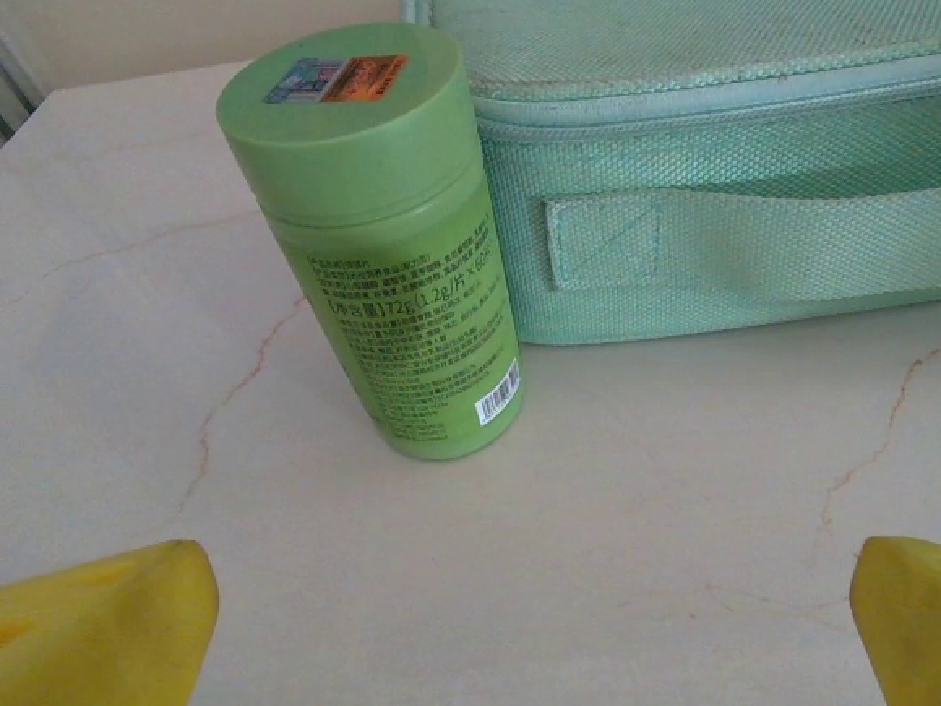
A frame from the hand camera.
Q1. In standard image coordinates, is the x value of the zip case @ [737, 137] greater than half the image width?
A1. Yes

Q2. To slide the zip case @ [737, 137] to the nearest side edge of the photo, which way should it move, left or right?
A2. Right

